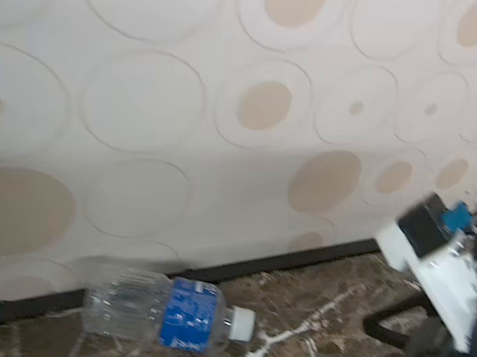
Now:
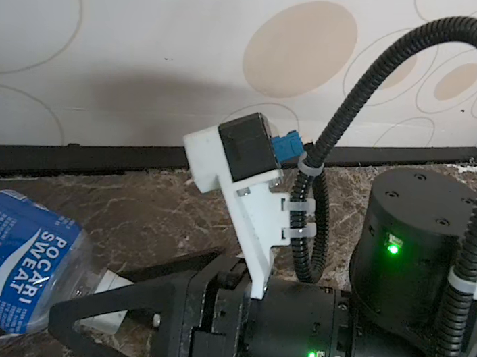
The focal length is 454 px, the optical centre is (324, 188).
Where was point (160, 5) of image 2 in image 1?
[232, 178]
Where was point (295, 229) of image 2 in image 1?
moved
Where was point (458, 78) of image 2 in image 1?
[452, 172]
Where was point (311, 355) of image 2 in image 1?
moved
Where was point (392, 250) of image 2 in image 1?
moved
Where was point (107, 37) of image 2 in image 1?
[204, 202]
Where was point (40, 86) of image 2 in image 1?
[169, 237]
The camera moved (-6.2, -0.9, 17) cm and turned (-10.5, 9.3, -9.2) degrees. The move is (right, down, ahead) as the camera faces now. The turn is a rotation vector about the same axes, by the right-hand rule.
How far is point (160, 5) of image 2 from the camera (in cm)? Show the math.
Match in image 1: (232, 178)
Lens distortion: small, but non-square pixels can throw off triangulation
Depth by eye: about 30.1 cm
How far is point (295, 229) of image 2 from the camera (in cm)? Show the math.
Match in image 1: it moved, so can't triangulate
Depth by eye: about 25.8 cm
